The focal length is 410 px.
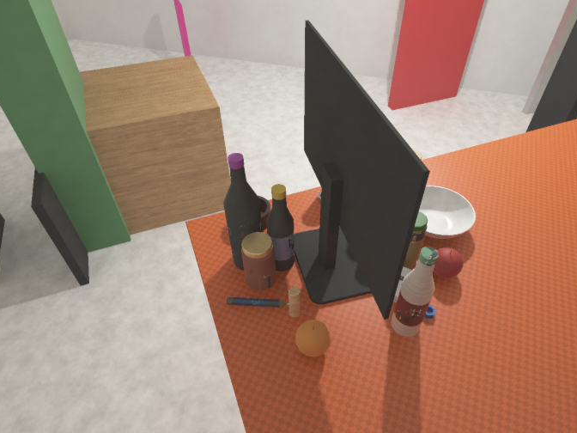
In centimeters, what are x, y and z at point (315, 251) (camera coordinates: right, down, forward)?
(6.7, 8.5, 99.5)

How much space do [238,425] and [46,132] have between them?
1281 mm

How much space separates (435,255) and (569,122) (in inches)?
44.30

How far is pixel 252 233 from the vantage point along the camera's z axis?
87.8 cm

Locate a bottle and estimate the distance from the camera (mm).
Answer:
(415, 295), 740 mm

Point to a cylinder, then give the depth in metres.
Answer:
(294, 301), 0.833 metres

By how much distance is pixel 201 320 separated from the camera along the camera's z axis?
1.725m

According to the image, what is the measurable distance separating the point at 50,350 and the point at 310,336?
134.4cm

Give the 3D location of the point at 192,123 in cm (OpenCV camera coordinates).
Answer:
(-41.8, -40.8, 180.2)

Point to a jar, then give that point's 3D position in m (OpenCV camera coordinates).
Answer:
[258, 261], at (-0.061, 0.094, 0.848)

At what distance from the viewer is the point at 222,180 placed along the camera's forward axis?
2.068 metres

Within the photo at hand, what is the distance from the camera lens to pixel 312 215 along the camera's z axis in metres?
1.100

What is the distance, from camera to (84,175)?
173.6 centimetres

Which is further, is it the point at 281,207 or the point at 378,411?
the point at 281,207

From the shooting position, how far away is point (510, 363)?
78.7cm

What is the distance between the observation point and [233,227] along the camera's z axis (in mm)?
874

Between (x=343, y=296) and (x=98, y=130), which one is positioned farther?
(x=98, y=130)

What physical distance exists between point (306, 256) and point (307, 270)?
42 mm

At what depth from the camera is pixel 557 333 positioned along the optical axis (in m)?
0.830

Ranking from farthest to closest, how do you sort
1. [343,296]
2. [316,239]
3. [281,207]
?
[316,239] → [343,296] → [281,207]
